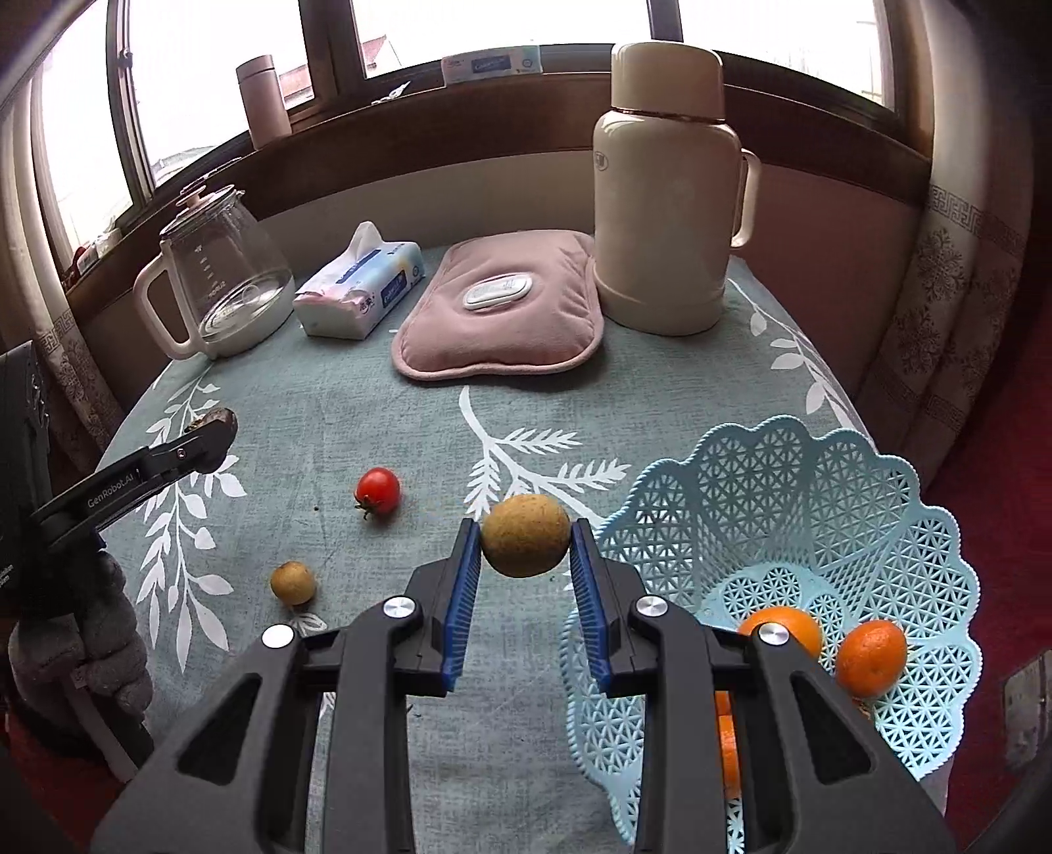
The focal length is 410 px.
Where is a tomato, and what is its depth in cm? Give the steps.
Pixel: (378, 493)
Endpoints: (374, 468), (380, 515)
Size in pixels = sqrt((380 - 374)^2 + (515 - 468)^2) = 47 px
Real size ≈ 2.8 cm
Depth = focal length * real size / size in pixels = 410 * 2.8 / 47 = 24.4 cm
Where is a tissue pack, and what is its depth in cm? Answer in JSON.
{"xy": [359, 286], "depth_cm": 35.3}
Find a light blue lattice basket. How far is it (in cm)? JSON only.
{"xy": [772, 514], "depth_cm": 18.7}
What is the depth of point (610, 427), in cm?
26.0
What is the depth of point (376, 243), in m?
0.400
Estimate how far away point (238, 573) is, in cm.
21.2
